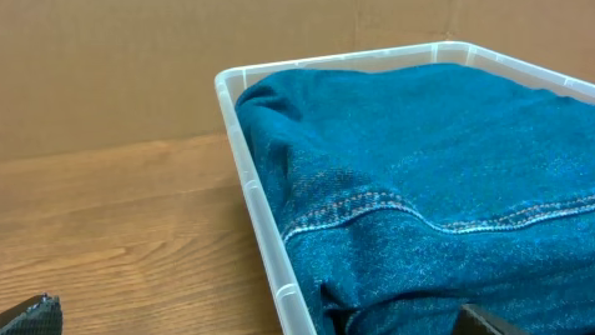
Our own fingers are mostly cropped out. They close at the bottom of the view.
Which direction and how far sideways to align the fingertips with the blue cloth at pixel 457,183 (inches)? Digits only. Positive means left.

-4.5

What's the approach-axis offset to the blue cloth at pixel 457,183 from the fingertips (inches)? Digits only.

5.1

